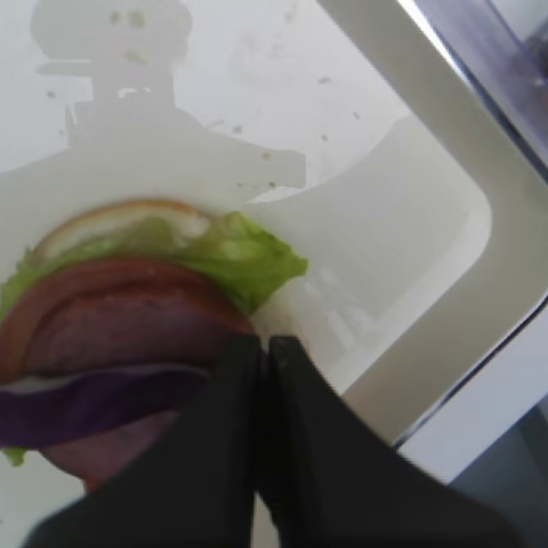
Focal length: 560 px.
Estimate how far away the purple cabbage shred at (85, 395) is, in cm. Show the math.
Actual span ≈ 1.4 cm
Endpoints: (80, 373), (94, 435)
Span in the image = √((94 - 80)² + (435 - 373)²) = 64 px
Distance = focal length · actual span / span in the image = 560 · 1.4 / 64 = 12.2 cm
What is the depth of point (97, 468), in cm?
14.6
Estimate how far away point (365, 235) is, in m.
0.17
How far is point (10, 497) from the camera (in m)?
0.18
